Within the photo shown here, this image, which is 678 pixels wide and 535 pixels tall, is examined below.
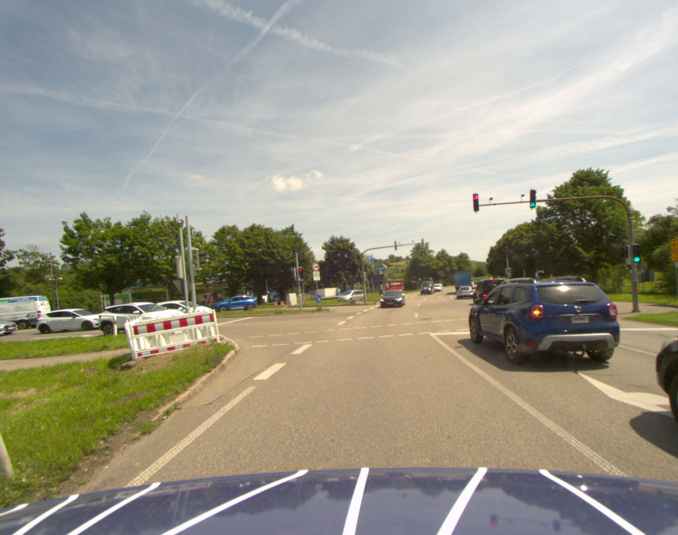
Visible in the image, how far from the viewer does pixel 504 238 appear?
51.0 m

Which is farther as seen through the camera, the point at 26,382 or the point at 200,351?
the point at 26,382

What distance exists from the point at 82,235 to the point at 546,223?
53594mm

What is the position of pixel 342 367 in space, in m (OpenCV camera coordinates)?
(0.10, 2.19, 7.48)

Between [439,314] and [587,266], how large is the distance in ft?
84.5

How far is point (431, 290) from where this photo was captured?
6368cm

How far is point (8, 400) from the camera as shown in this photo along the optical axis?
8326 millimetres

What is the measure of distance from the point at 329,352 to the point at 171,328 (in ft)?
14.5

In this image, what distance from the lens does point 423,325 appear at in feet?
47.9

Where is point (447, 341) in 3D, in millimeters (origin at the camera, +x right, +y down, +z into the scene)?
(3326, 2252, 10137)

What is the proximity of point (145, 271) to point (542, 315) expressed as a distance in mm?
42730

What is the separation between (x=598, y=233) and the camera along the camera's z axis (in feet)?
118

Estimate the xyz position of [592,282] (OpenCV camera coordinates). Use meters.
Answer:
(32.57, 1.93, 42.04)

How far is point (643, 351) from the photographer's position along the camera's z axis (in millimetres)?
7455

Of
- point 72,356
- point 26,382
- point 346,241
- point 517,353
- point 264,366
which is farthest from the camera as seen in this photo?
point 346,241

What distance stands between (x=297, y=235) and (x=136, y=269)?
2134 cm

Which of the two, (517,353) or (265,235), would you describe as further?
(265,235)

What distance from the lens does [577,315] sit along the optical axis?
558 cm

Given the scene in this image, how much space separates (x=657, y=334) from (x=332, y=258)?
61.9 meters

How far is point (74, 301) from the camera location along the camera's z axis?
77147 millimetres

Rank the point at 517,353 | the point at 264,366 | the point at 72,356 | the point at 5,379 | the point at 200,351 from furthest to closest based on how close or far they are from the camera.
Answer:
the point at 72,356 → the point at 5,379 → the point at 200,351 → the point at 264,366 → the point at 517,353

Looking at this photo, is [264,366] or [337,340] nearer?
[264,366]

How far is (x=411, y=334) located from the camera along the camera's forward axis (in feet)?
40.4
